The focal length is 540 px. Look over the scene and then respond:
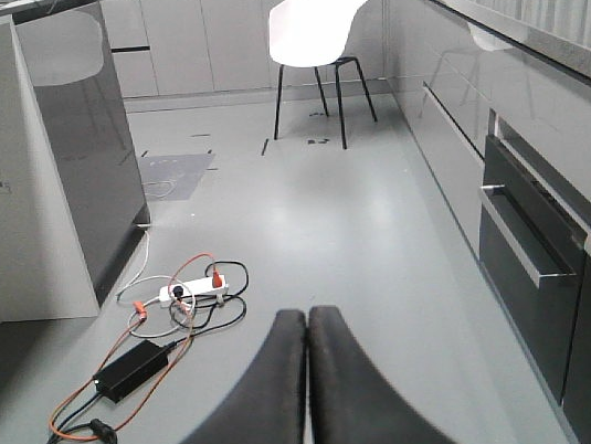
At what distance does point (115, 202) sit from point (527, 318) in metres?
1.377

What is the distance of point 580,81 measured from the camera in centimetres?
86.5

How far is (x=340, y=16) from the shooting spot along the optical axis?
2.777 metres

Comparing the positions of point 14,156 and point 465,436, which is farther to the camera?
point 14,156

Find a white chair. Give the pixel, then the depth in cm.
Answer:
(319,28), 281.8 cm

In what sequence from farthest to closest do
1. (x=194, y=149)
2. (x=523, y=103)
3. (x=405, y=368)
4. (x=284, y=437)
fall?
(x=194, y=149)
(x=405, y=368)
(x=523, y=103)
(x=284, y=437)

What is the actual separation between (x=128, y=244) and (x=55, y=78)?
2.247ft

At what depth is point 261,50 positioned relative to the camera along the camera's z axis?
12.035 ft

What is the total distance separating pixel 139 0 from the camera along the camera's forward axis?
11.636 ft

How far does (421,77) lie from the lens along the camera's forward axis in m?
2.348

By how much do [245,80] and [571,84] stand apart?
121.50 inches

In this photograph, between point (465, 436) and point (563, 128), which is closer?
point (563, 128)

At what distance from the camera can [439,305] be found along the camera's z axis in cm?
163.3

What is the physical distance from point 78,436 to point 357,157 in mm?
1865

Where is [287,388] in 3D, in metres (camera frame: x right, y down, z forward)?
(-0.001, 0.025, 0.084)

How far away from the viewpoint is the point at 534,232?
1.152m

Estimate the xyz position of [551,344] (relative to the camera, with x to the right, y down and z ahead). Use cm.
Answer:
(52.3, 24.9, 112.4)

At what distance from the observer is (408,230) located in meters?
2.062
